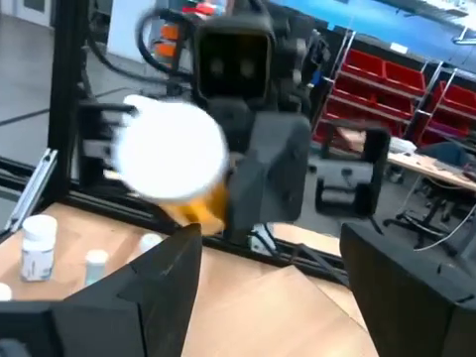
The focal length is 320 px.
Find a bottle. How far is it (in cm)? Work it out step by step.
Position in the image: (38, 226)
Endpoints: (37, 281), (40, 215)
Size in the image = √((40 − 37)² + (281 − 215)²) = 66 px
Real size ≈ 9.4 cm
Depth = focal length × real size ÷ size in the image = 320 × 9.4 ÷ 66 = 45.6 cm
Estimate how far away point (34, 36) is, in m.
5.201
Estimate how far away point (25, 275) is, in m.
0.434
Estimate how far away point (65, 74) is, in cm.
51.6
